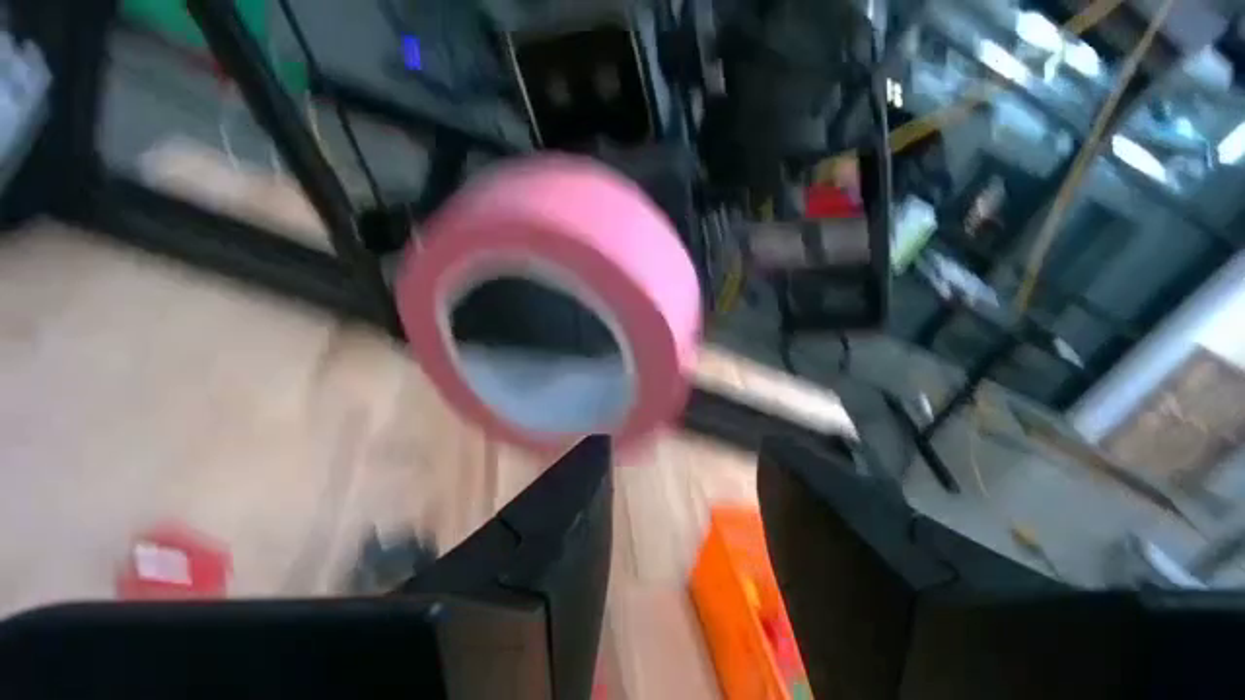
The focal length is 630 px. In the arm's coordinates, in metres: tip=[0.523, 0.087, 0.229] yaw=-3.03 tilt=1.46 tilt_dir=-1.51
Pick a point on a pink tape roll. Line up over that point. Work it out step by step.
Pink tape roll: pixel (551, 222)
Spot straight below the gripper: below the image
Gap right in the image ≈ -0.039 m
Gap up in the image ≈ 0.013 m
Image right, in the arm's axes = (cos(yaw), sin(yaw)) = (cos(-3.03), sin(-3.03)) = (-0.994, -0.111)
Image up, in the arm's axes = (-sin(yaw), cos(yaw)) = (0.111, -0.994)
Move = gap right · image right + gap up · image up = -0.039 · (-0.994, -0.111) + 0.013 · (0.111, -0.994) = (0.040, -0.009) m
Target = tip + move = (0.523, 0.087) + (0.040, -0.009) = (0.563, 0.078) m
Length of the move = √(0.040² + (-0.009)²) = 0.041 m
Lined up before the move (within 0.02 m)? 0.041 ≥ 0.02, so no
